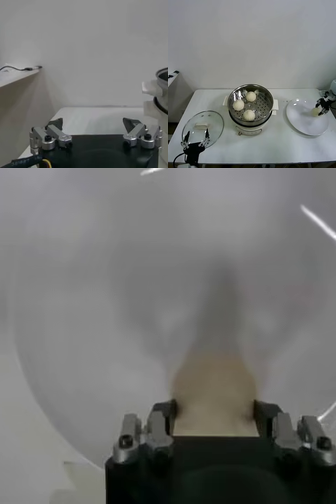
Q: How much distance separates the camera from point (237,222) (inches)? Just the number.
A: 10.5
Q: How far away does the plate near (87,306) sit from the point where this was shot (inches)? Just the number.
A: 10.8
Q: What's the depth of point (284,265) in this frame (inches)? Just the number.
A: 10.6
Q: Quick one: depth of point (1,337) (inches)? Just the number.
A: 11.0
Q: Give the depth of point (297,405) relative to the camera. Report lengths in inches. Just the number.
A: 10.8
Q: distance camera point (98,183)
Report lengths in inches. Just the number.
A: 10.2
Q: Estimate, in the real 3D scene, the distance from point (237,222) to point (323,292). Report lengths in inches. Just the number.
A: 4.1
